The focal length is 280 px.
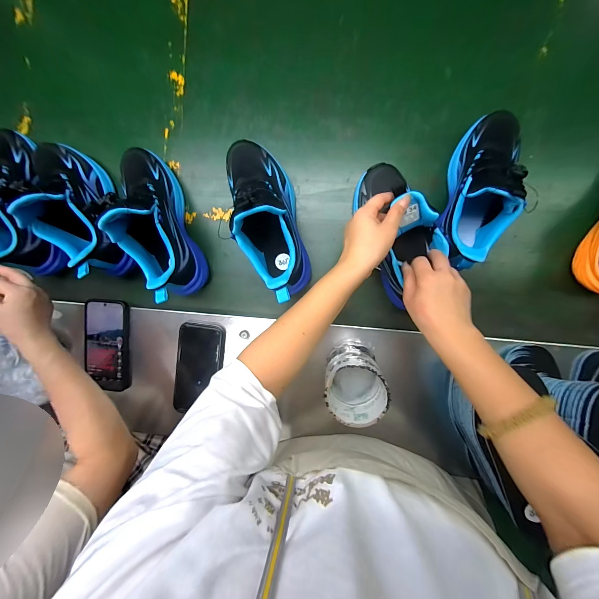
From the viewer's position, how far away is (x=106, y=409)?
40.7 cm

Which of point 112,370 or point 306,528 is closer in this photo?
point 306,528

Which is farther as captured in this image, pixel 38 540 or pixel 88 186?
pixel 88 186

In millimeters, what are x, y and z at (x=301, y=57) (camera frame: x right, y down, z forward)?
(3, -408, 469)

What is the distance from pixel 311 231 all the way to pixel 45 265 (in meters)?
0.481

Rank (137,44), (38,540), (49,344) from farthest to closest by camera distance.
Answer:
1. (137,44)
2. (49,344)
3. (38,540)

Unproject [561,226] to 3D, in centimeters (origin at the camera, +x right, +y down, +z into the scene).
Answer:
(42.6, -11.8, 45.1)

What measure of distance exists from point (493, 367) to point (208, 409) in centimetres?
28.0

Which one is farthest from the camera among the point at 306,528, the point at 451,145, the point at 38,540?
the point at 451,145

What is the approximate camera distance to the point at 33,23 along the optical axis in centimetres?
52.9

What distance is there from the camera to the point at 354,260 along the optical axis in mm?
321

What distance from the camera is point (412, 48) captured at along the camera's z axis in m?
0.447

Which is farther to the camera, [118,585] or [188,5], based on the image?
[188,5]

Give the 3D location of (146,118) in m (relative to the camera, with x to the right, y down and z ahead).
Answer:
(-0.280, -0.330, 0.507)

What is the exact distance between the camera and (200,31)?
0.487 metres

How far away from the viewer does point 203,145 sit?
1.635 feet

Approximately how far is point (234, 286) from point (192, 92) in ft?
1.164

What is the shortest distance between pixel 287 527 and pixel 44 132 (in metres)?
0.745

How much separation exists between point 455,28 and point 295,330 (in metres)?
0.538

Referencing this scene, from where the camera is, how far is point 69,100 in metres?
0.523

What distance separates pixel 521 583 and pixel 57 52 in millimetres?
963

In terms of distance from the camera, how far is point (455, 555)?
0.190 meters

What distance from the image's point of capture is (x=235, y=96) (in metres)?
0.486
